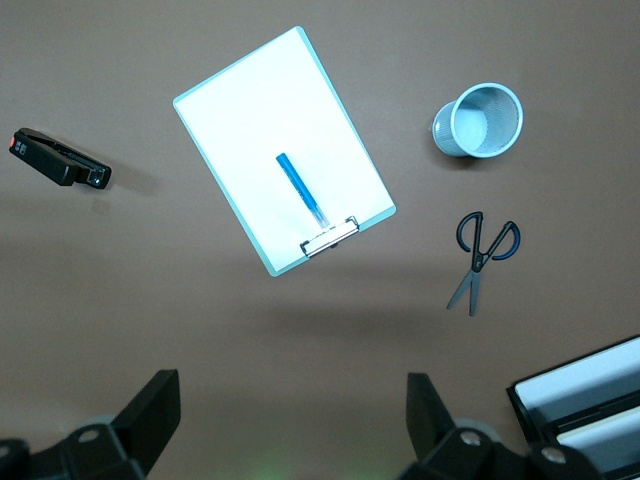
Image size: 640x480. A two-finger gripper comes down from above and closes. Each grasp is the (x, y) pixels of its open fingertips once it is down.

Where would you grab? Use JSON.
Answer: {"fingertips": [[288, 191], [310, 177]]}

